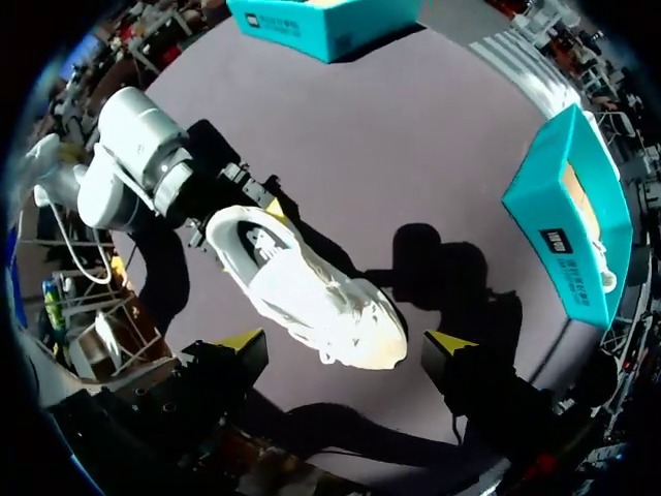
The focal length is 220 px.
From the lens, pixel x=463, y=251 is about 299 mm away.
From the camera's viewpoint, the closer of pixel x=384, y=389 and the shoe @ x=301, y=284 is the shoe @ x=301, y=284.
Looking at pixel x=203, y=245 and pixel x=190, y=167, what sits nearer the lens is pixel x=190, y=167.
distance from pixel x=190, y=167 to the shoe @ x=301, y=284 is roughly 168 mm
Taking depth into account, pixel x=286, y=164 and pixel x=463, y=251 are 302 mm apart.
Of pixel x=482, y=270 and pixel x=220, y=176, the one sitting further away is pixel x=482, y=270.
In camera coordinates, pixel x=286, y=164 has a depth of 307 mm.
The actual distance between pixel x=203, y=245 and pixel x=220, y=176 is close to 95 mm.
